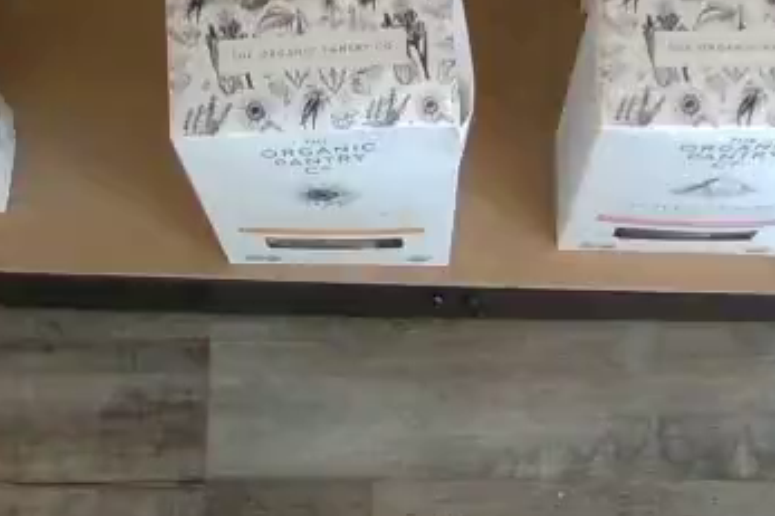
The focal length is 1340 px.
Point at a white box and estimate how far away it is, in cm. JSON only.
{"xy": [320, 106], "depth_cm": 54.6}
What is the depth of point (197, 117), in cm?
54.9
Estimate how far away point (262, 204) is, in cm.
62.6
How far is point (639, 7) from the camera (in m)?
0.551
